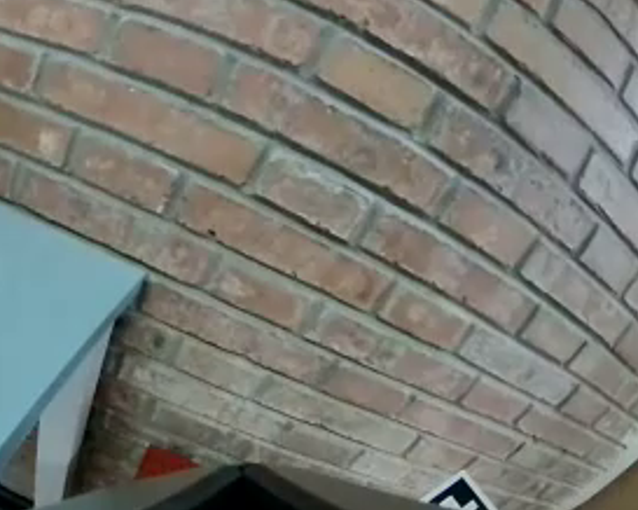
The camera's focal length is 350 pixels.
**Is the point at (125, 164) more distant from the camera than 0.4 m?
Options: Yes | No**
No

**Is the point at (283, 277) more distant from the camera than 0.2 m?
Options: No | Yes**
Yes

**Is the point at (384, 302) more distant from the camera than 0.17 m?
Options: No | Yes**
Yes

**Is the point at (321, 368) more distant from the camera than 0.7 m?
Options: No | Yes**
No

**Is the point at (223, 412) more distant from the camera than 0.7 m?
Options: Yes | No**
No

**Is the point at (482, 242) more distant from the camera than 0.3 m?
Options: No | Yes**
Yes

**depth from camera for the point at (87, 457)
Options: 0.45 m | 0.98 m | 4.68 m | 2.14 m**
0.45 m

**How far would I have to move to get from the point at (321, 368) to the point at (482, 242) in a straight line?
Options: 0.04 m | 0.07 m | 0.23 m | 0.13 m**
0.23 m

